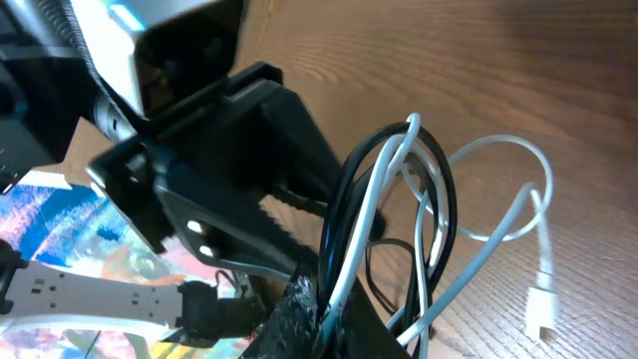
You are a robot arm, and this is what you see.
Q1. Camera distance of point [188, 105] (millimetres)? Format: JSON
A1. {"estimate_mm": 143}

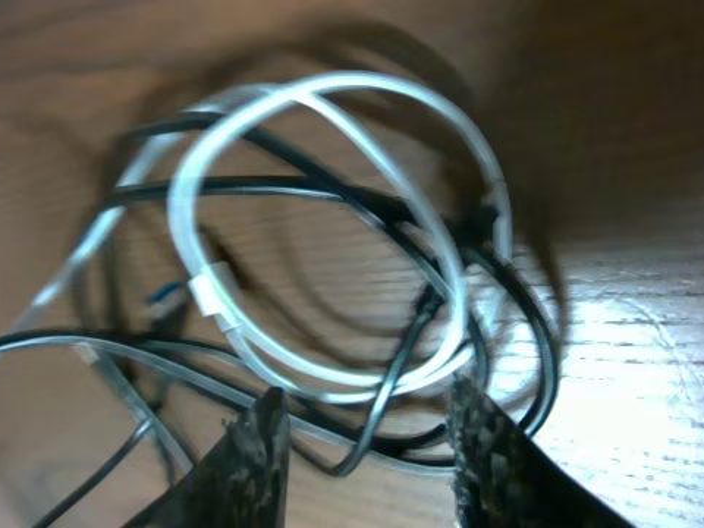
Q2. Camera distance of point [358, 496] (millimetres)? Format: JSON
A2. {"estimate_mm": 176}

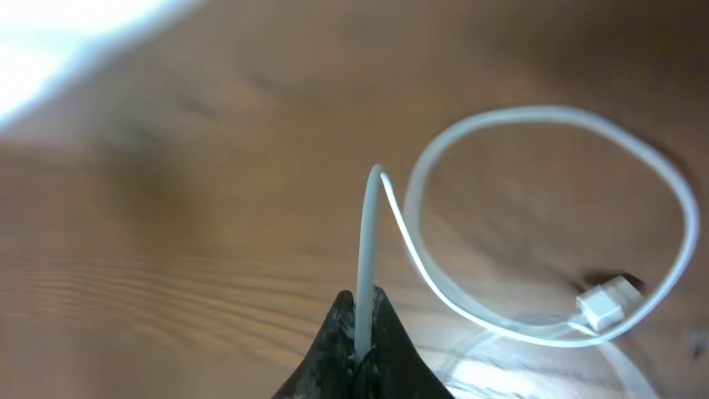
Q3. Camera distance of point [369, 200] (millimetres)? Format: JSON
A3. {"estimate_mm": 262}

